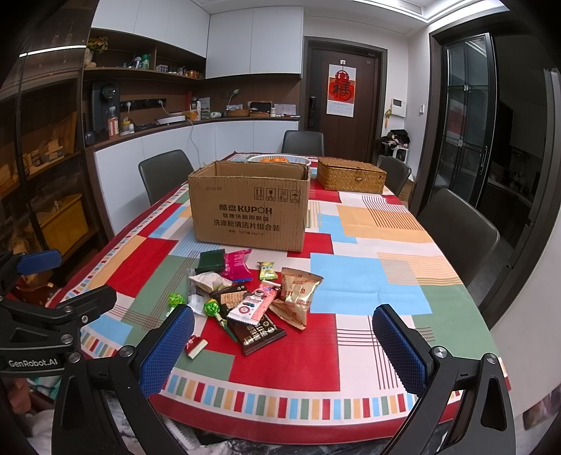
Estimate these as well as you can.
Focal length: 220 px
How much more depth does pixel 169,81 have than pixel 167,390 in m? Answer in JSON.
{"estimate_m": 1.33}
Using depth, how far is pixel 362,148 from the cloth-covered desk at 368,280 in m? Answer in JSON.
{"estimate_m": 2.57}
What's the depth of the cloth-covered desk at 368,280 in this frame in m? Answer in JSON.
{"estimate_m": 0.38}
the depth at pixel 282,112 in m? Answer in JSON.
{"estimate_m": 2.12}
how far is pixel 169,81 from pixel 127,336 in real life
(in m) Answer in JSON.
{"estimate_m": 2.37}
